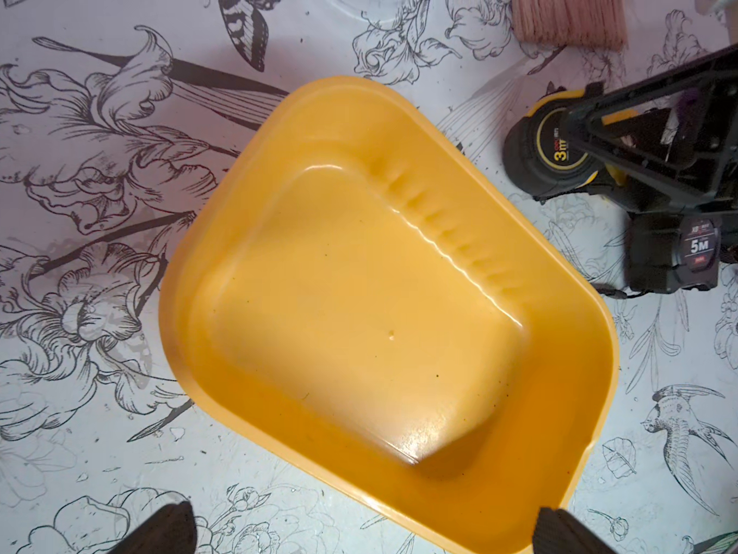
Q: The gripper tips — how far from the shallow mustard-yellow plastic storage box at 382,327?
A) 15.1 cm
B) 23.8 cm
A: A
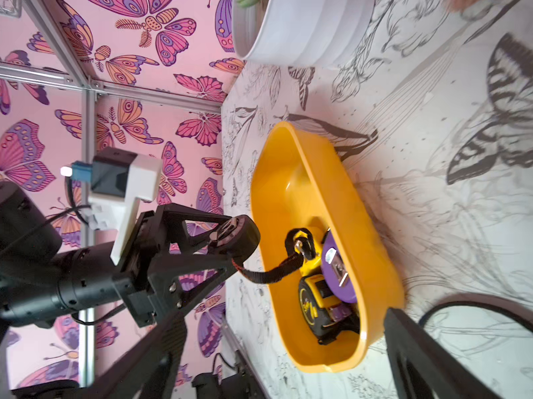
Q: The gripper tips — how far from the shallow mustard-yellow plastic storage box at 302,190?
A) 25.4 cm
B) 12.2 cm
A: A
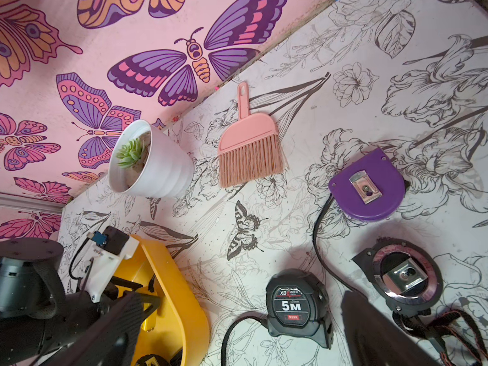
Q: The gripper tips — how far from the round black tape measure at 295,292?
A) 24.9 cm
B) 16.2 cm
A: B
